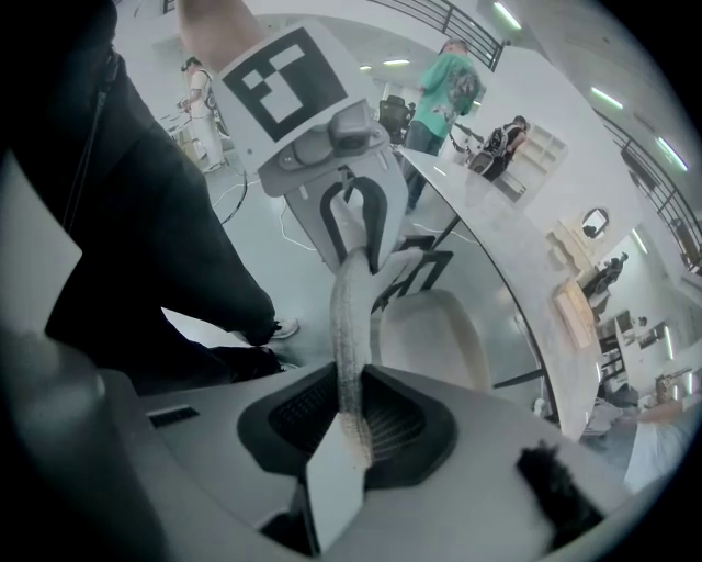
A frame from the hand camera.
What's the distance to the spot at pixel <348, 413> from the camera position?
(A) 19.6cm
(B) 79.6cm
(C) 39.5cm
(D) 9.7cm
Answer: (D)
Estimate depth: the spot at pixel <336, 316>.
(A) 22.5cm
(B) 42.5cm
(C) 11.9cm
Answer: (C)
Estimate the distance from the camera to the spot at pixel <465, 249>.
(A) 316.9cm
(B) 156.5cm
Answer: (B)
Along the camera's optical axis, how much farther is the spot at pixel <292, 307> than the spot at pixel <375, 374>?
(A) 175.1cm
(B) 40.3cm
(C) 84.0cm
(D) 364.8cm
Answer: (C)
How far away from the viewer does the spot at pixel <425, 147> sit?
(A) 22.6cm
(B) 108.1cm
(C) 49.4cm
Answer: (B)
The spot at pixel <217, 170> is less than 110cm from camera, true?
(A) Yes
(B) No
Answer: (B)
